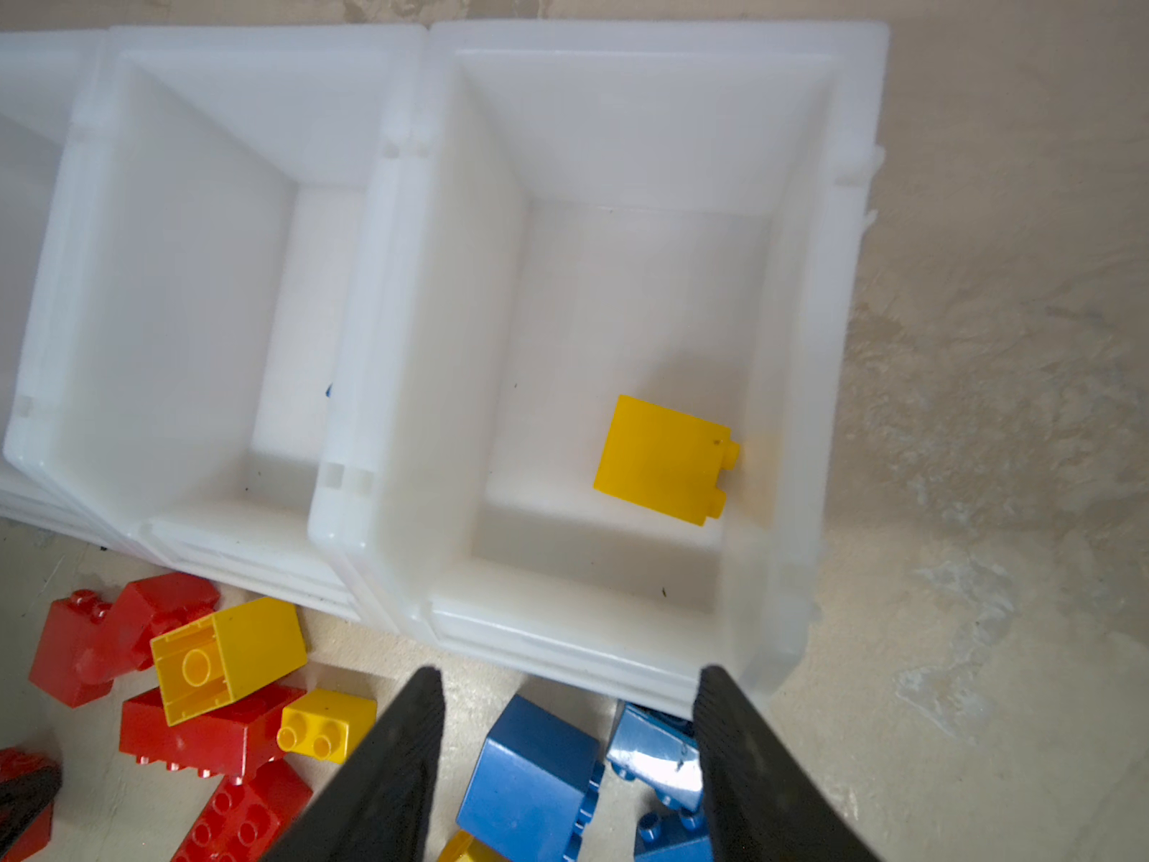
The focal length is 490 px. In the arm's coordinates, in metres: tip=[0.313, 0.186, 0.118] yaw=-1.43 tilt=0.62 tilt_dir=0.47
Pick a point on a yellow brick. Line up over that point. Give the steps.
Yellow brick: at (327, 720)
Going straight down, the gripper lands at: (618, 600)
Error right in the picture ~ -0.120 m
Error up in the picture ~ -0.050 m
Picture right, in the arm's axes = (cos(yaw), sin(yaw)) = (cos(-1.43), sin(-1.43)) = (0.140, -0.990)
Picture up, in the arm's axes = (-sin(yaw), cos(yaw)) = (0.990, 0.140)
Move = error right * picture right + error up * picture up = -0.120 * (0.140, -0.990) + (-0.050) * (0.990, 0.140) = (-0.066, 0.112) m
Target = tip + move = (0.313, 0.186) + (-0.066, 0.112) = (0.247, 0.298) m
Length of the move = sqrt((-0.066)**2 + 0.112**2) = 0.130 m
Lined up before the move (within 0.02 m)? 0.130 >= 0.02, so no
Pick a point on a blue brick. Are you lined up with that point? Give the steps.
Blue brick: at (528, 806)
Going straight down, the gripper lands at: (618, 600)
Error right in the picture ~ -0.031 m
Error up in the picture ~ -0.063 m
Picture right, in the arm's axes = (cos(yaw), sin(yaw)) = (cos(-1.43), sin(-1.43)) = (0.140, -0.990)
Picture up, in the arm's axes = (-sin(yaw), cos(yaw)) = (0.990, 0.140)
Move = error right * picture right + error up * picture up = -0.031 * (0.140, -0.990) + (-0.063) * (0.990, 0.140) = (-0.067, 0.022) m
Target = tip + move = (0.313, 0.186) + (-0.067, 0.022) = (0.246, 0.208) m
Length of the move = sqrt((-0.067)**2 + 0.022**2) = 0.071 m
Lined up (within 0.02 m)? 0.071 >= 0.02, so no
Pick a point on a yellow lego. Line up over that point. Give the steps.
Yellow lego: at (240, 648)
Going straight down, the gripper lands at: (618, 600)
Error right in the picture ~ -0.148 m
Error up in the picture ~ -0.020 m
Picture right, in the arm's axes = (cos(yaw), sin(yaw)) = (cos(-1.43), sin(-1.43)) = (0.140, -0.990)
Picture up, in the arm's axes = (-sin(yaw), cos(yaw)) = (0.990, 0.140)
Move = error right * picture right + error up * picture up = -0.148 * (0.140, -0.990) + (-0.020) * (0.990, 0.140) = (-0.041, 0.144) m
Target = tip + move = (0.313, 0.186) + (-0.041, 0.144) = (0.272, 0.330) m
Length of the move = sqrt((-0.041)**2 + 0.144**2) = 0.150 m
Lined up before the move (within 0.02 m)? 0.150 >= 0.02, so no
